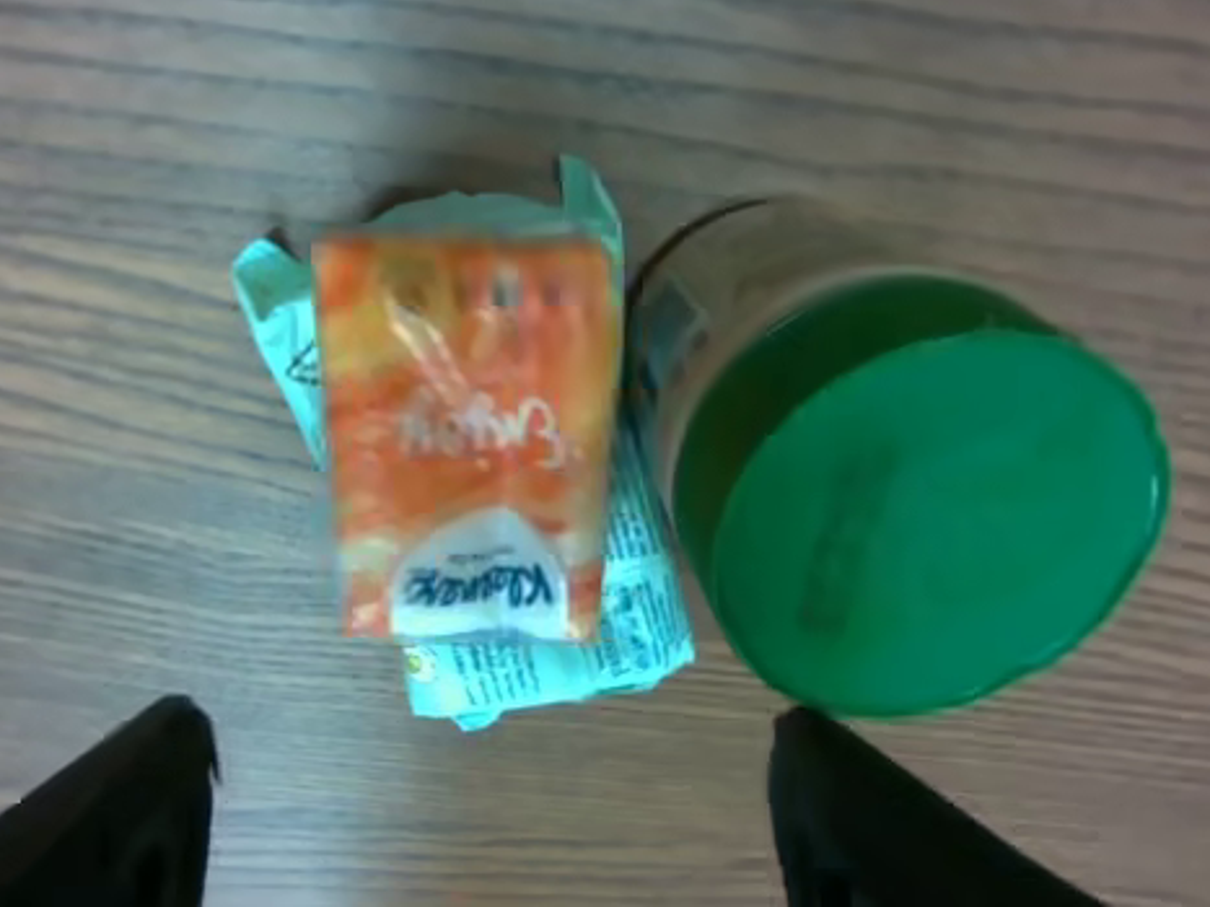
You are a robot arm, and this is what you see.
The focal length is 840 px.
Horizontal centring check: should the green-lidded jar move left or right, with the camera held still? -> left
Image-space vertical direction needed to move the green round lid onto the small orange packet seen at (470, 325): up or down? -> up
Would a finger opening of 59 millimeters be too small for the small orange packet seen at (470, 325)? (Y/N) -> N
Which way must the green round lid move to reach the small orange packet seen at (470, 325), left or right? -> left
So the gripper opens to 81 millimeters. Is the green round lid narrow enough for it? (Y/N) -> Y
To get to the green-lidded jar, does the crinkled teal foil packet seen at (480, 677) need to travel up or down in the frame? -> up
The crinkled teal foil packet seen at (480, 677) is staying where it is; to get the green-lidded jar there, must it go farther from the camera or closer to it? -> farther
